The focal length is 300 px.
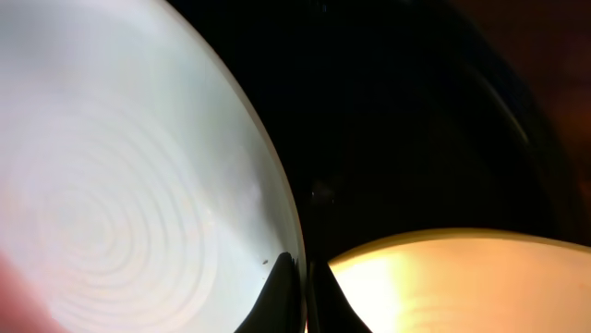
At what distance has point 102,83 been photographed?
110 mm

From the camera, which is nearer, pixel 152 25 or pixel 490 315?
pixel 152 25

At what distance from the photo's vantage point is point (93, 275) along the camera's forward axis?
131 millimetres

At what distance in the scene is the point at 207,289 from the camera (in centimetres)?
12.5

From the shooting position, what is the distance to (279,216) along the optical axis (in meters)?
0.111

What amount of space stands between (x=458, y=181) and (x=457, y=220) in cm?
1.6

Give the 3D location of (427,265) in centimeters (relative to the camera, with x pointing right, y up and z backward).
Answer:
(5.4, -4.0, -12.0)

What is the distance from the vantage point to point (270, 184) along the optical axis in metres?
0.111

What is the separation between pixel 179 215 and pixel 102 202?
0.112ft

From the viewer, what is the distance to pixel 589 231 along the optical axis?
12.2 centimetres

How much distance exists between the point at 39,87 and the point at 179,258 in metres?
0.085

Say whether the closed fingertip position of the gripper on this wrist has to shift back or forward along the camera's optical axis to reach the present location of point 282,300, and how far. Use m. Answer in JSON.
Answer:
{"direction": "back", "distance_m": 0.030}

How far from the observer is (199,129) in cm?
11.0

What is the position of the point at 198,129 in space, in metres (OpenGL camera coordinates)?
(-0.035, 0.013, -0.111)

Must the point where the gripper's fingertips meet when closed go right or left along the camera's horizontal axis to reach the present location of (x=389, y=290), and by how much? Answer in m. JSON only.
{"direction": "right", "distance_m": 0.041}

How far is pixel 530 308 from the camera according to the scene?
0.119 m

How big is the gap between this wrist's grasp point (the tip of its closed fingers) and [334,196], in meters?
0.039

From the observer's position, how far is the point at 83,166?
120 mm

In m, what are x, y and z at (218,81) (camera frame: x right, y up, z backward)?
(-0.027, 0.030, -0.107)

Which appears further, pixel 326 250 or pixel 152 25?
pixel 326 250

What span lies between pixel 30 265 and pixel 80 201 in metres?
0.044

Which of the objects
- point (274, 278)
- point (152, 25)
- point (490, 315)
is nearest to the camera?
point (274, 278)

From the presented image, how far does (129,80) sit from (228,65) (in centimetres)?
3.6

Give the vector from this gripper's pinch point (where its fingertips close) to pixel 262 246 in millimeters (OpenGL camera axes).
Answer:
(-11, 4, -20)

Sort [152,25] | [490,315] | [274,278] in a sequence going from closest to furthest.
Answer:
1. [274,278]
2. [152,25]
3. [490,315]

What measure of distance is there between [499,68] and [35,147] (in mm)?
181
